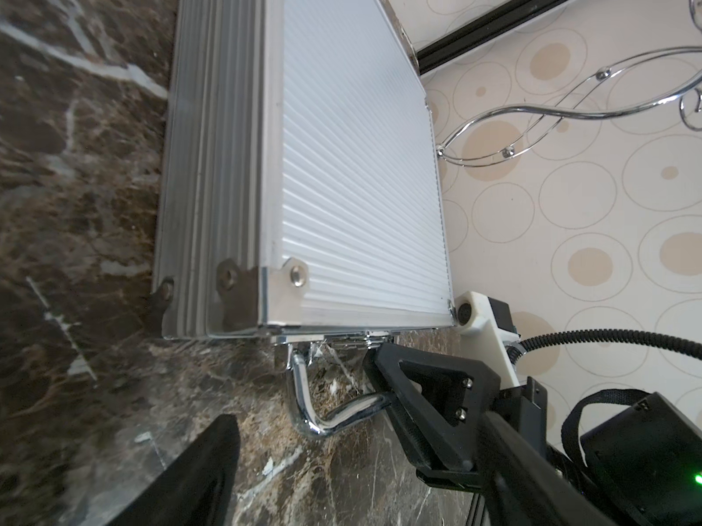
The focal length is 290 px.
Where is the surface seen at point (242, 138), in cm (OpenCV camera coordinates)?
(-3.4, -3.7, 9.4)

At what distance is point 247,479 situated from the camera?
135 mm

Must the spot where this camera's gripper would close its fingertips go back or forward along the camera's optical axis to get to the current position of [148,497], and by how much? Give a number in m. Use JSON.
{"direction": "back", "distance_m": 0.032}

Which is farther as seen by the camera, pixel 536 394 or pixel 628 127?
pixel 628 127

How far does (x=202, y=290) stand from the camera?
9.2 centimetres

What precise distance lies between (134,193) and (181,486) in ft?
0.32

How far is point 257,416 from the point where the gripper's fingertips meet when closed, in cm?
7.1

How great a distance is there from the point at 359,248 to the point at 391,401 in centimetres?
11.8

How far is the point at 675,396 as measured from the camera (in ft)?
1.36

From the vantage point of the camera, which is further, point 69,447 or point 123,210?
point 123,210

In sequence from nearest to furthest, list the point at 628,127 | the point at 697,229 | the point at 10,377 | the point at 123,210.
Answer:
the point at 10,377 < the point at 123,210 < the point at 697,229 < the point at 628,127

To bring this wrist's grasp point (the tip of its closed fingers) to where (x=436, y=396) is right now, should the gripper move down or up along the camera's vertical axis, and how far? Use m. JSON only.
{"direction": "down", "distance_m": 0.040}

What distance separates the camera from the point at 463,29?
21.80 inches

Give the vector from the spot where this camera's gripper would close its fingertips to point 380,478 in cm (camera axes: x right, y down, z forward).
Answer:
(2.2, 10.6, 13.2)

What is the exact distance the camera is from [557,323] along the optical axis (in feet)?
1.62

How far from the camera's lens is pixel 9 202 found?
8.6 cm

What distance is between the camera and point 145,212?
0.12 m

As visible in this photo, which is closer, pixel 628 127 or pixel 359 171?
pixel 359 171

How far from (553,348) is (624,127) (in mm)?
348

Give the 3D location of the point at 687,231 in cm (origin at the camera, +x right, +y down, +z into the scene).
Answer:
(48.1, -4.2, 41.4)

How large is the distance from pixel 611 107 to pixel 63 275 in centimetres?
66.9

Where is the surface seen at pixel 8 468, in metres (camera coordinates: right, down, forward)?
(-0.090, 0.051, 0.078)

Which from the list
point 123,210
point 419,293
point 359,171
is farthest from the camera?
point 419,293

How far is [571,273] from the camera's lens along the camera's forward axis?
48.6 cm

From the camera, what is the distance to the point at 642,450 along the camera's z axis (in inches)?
6.67

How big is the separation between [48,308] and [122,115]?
71mm

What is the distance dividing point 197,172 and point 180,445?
0.317 ft
